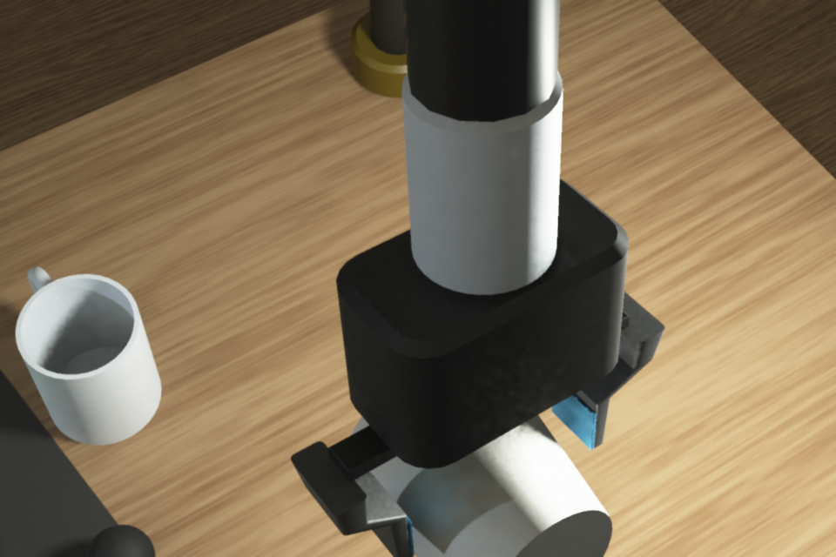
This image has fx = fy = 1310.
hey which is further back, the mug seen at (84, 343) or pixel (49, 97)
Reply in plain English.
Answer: Pixel (49, 97) is further.
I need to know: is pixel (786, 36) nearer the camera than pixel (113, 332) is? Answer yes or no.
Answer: no
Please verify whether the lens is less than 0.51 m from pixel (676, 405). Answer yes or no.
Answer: no
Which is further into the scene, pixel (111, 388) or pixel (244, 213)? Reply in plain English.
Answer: That would be pixel (244, 213).
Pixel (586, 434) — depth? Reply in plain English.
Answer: The camera is 0.490 m from pixel (586, 434).
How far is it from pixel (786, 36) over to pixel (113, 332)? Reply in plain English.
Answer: Somewhere around 1.677 m.
